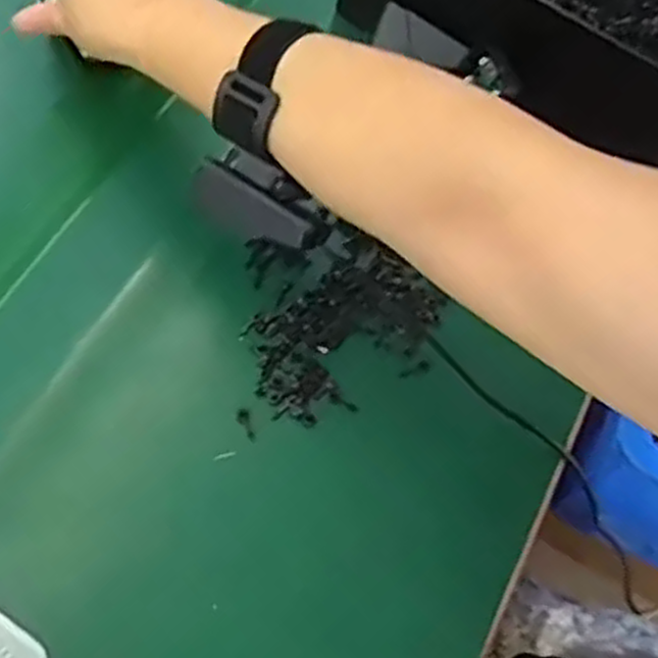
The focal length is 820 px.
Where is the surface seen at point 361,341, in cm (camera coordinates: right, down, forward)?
(1.6, 0.7, 45.4)

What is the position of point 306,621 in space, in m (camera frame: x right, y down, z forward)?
(-0.012, 0.136, 0.380)

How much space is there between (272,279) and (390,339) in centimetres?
7.3

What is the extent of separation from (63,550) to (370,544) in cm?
14.7

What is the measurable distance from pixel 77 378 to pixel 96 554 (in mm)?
92

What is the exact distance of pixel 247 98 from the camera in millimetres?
370

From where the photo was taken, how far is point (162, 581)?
0.373 meters

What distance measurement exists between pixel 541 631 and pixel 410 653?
0.156 m

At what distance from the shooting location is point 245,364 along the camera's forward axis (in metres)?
0.434

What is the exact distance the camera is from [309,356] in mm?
441

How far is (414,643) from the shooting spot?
0.390m

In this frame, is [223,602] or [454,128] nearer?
[454,128]

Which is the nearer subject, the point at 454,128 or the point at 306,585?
the point at 454,128

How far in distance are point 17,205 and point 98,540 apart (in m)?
0.222

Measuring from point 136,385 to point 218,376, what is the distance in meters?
0.043

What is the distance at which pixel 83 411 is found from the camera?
409 mm

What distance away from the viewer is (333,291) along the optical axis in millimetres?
459

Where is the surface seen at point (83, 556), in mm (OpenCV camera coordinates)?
(-115, 106, 370)

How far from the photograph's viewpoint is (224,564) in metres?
0.383

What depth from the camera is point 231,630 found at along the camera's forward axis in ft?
1.219
